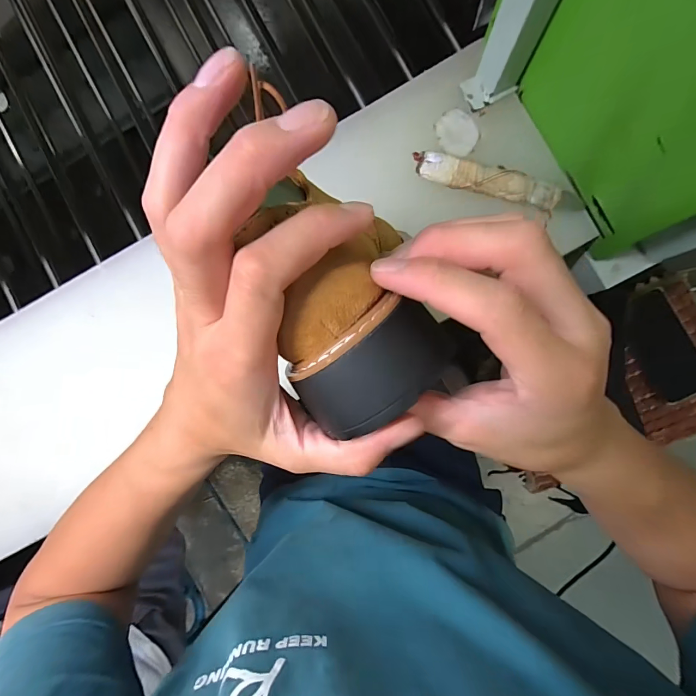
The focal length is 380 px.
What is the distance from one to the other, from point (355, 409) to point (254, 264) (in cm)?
7.3

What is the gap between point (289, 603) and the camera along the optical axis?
10.62 inches

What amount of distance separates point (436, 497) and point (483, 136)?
0.393m

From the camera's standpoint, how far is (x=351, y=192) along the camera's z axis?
0.439 meters

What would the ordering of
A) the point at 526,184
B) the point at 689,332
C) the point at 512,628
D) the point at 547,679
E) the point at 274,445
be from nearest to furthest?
the point at 274,445 → the point at 547,679 → the point at 512,628 → the point at 526,184 → the point at 689,332

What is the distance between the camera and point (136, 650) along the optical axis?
0.521 m

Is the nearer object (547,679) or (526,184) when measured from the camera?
(547,679)

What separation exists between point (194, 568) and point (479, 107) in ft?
4.444

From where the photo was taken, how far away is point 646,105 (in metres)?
0.303

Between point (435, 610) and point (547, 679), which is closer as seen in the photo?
point (547, 679)

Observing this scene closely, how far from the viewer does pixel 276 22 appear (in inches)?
30.05

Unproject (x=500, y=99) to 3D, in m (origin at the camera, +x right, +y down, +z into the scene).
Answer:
(0.155, -0.253, 0.405)

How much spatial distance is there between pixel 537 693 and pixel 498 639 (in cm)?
3.2

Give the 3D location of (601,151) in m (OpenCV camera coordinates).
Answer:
(0.227, -0.176, 0.358)

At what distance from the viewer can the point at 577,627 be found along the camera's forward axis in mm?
252

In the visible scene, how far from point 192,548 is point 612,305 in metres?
1.270

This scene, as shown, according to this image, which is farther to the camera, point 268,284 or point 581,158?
point 581,158

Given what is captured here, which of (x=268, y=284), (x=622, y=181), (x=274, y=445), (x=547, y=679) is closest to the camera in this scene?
(x=268, y=284)

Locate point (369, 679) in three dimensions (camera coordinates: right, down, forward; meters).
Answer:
(0.012, 0.186, 0.208)

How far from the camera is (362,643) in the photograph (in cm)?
23.1

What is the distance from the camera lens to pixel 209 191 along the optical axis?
4.82 inches

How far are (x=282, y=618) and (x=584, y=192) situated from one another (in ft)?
1.501

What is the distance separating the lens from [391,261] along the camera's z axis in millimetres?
160
